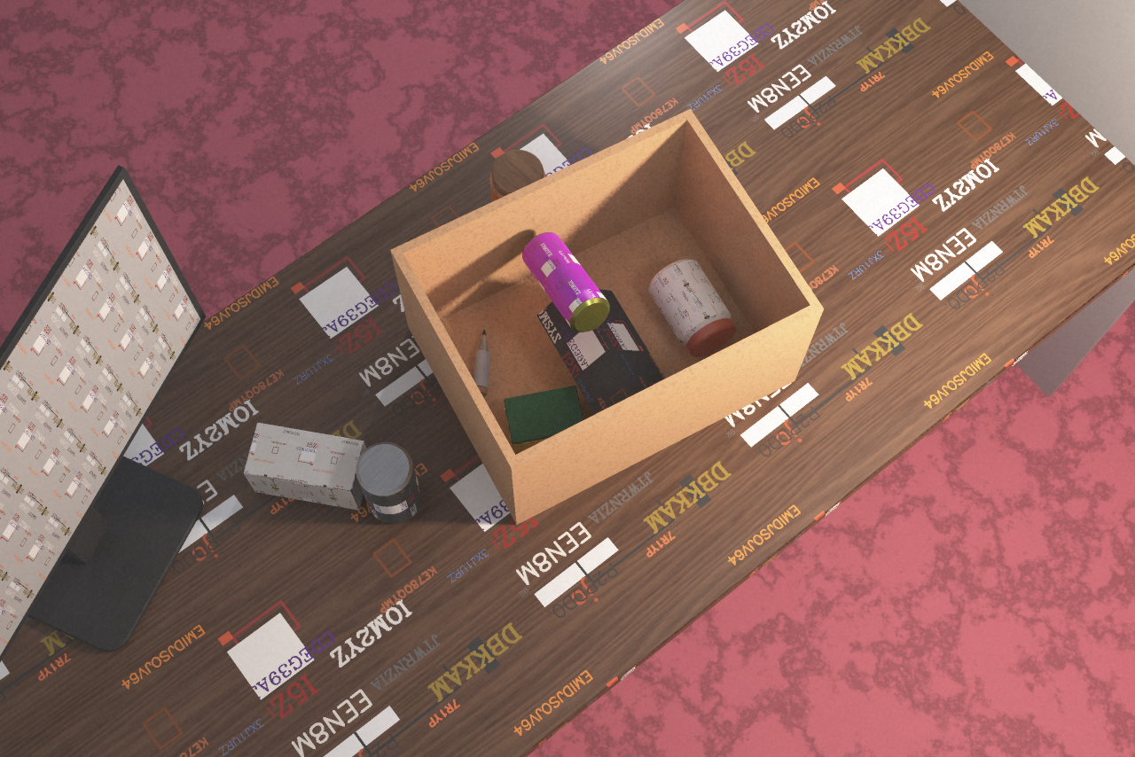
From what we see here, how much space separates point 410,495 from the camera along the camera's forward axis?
1.712 metres

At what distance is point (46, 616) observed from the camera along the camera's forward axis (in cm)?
172.5

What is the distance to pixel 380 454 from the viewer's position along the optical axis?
5.528ft

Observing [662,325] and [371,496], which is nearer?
[371,496]

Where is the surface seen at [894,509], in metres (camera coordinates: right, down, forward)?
(0.551, 0.221, 2.455)

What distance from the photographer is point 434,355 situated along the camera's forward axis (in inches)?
68.96

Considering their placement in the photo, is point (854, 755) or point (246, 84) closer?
point (854, 755)

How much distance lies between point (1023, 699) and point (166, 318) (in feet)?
4.881

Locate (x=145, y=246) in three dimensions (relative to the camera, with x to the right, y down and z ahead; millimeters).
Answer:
(-448, -140, 1546)

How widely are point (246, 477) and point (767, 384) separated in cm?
64.3

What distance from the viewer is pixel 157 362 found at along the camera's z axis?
168.8 centimetres

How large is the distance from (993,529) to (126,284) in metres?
1.529

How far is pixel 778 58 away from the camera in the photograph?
2.036 m

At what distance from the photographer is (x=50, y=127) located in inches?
107.29

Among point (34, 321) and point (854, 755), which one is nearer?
point (34, 321)

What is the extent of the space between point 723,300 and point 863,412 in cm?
23.0

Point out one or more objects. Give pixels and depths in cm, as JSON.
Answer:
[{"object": "box", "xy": [305, 465], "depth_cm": 172.8}]

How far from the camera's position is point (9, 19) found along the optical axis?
9.233 feet
